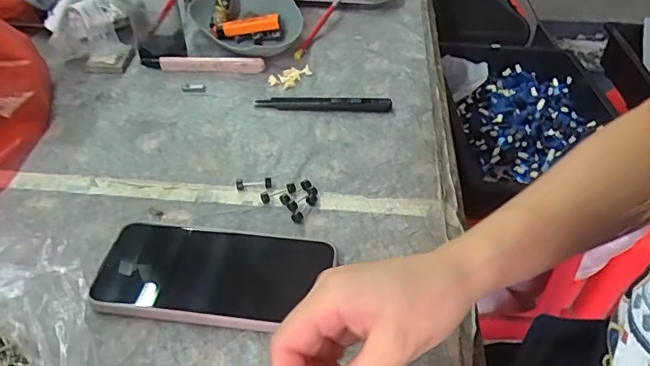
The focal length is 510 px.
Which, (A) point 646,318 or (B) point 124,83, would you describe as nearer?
(A) point 646,318

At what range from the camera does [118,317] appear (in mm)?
339

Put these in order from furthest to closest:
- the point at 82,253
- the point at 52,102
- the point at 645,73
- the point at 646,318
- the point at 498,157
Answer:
the point at 645,73 > the point at 498,157 > the point at 52,102 > the point at 82,253 > the point at 646,318

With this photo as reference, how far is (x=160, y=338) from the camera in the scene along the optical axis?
0.332 m

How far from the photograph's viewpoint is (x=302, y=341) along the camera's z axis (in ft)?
0.819

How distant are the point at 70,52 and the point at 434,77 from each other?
1.360 ft

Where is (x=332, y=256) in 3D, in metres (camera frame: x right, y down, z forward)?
(0.006, 0.053, 0.373)

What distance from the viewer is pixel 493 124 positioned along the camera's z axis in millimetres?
892

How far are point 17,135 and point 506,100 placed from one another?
757 millimetres

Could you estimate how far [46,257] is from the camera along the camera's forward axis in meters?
0.242

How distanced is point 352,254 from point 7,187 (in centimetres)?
29.9

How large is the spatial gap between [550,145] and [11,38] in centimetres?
78.1

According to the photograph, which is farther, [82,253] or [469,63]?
[469,63]

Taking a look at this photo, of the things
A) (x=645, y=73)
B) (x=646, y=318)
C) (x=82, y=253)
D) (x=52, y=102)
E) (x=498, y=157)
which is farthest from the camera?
(x=645, y=73)

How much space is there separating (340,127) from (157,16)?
0.799 feet

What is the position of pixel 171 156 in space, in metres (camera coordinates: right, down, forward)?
(-0.140, -0.024, 0.465)

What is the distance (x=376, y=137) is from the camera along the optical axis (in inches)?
19.19

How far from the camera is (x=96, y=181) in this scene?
1.436 ft

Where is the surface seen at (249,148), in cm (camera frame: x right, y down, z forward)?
(-7.0, -3.2, 47.4)

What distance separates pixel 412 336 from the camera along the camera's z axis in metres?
0.242

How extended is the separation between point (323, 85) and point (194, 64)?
0.480 ft

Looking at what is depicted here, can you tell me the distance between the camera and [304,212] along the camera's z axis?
0.415 metres

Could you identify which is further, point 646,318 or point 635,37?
point 635,37
